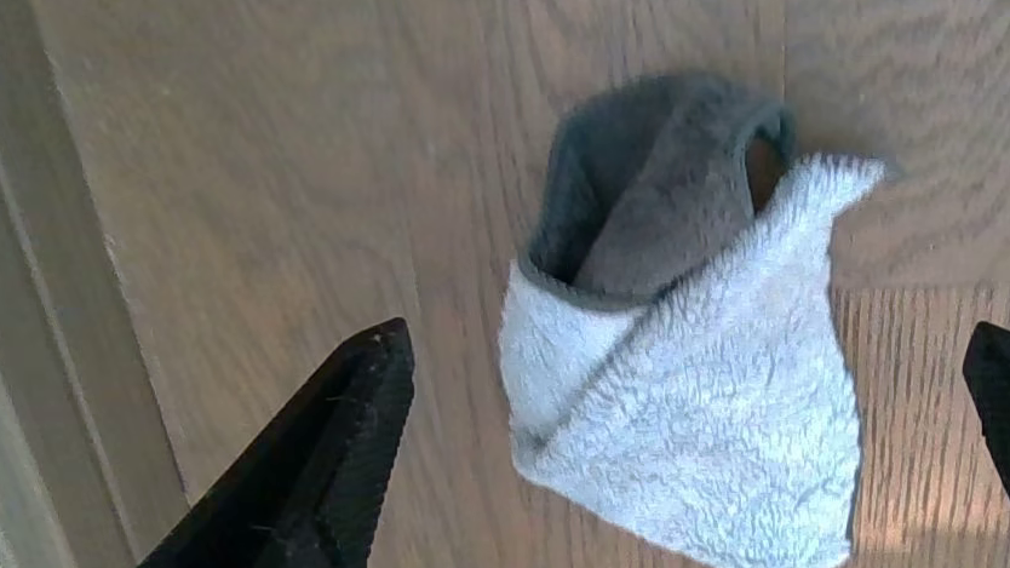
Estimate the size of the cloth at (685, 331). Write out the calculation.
Actual size: about 14.4 cm
Edges: (666, 548), (709, 76)
Size in pixels = sqrt((709 - 666)^2 + (548 - 76)^2) = 474 px
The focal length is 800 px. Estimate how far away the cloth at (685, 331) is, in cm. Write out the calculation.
Distance from the camera = focal length * actual size / size in pixels = 800 * 14.4 / 474 = 24.3 cm
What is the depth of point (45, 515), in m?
0.27
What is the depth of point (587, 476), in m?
0.24
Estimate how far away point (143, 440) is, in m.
0.30
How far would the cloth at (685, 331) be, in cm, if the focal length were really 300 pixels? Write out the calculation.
Distance from the camera = focal length * actual size / size in pixels = 300 * 14.4 / 474 = 9.1 cm
